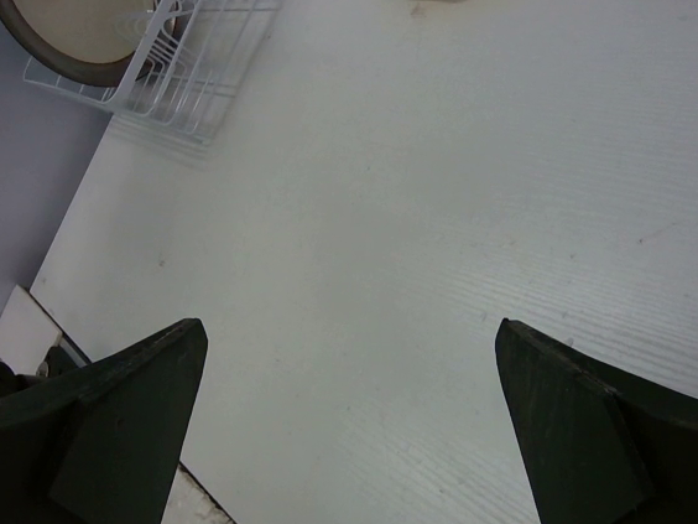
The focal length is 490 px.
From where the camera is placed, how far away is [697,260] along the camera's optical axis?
24.7 cm

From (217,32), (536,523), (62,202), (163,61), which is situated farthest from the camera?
(62,202)

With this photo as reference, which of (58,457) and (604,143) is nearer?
(58,457)

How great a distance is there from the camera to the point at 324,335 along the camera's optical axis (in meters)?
0.37

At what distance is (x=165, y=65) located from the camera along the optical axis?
0.65 meters

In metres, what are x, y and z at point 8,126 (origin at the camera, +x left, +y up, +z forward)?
(0.472, 0.187, 0.665)

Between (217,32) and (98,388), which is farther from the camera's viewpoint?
(217,32)

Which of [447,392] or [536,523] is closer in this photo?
[536,523]

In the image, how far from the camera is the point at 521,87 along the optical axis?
337 mm

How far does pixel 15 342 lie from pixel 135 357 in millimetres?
707

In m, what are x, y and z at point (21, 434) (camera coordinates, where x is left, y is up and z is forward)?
(0.046, -0.024, 0.068)

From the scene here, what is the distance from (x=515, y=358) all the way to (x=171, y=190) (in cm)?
50.3

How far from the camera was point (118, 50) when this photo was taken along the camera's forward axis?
0.62 meters

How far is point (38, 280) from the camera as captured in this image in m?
0.69

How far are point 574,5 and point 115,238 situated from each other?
53.7 centimetres

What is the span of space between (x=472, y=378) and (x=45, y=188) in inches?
27.63

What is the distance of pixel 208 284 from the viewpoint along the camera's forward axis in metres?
0.47

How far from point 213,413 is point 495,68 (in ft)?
1.16

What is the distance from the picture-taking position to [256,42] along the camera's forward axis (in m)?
0.55

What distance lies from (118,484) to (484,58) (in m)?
0.36

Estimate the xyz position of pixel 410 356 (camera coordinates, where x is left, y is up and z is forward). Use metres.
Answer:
(-0.041, -0.063, 0.325)

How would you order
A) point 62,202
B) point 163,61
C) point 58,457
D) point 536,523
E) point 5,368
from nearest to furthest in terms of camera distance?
1. point 58,457
2. point 536,523
3. point 5,368
4. point 163,61
5. point 62,202

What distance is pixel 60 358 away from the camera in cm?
57.0
